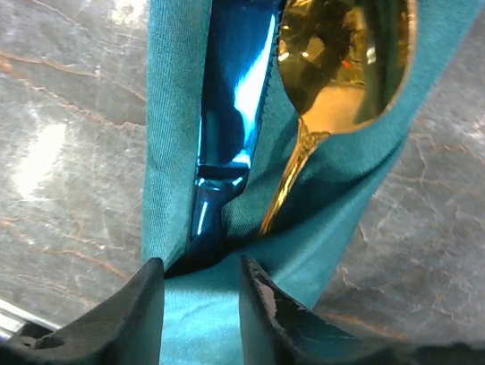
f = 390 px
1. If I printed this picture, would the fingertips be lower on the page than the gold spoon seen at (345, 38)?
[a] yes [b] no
[a]
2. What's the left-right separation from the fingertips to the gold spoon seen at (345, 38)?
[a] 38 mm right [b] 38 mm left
[a]
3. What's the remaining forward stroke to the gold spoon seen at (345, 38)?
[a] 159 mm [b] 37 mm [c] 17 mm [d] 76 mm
[c]
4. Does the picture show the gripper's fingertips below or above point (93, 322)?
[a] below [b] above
[b]
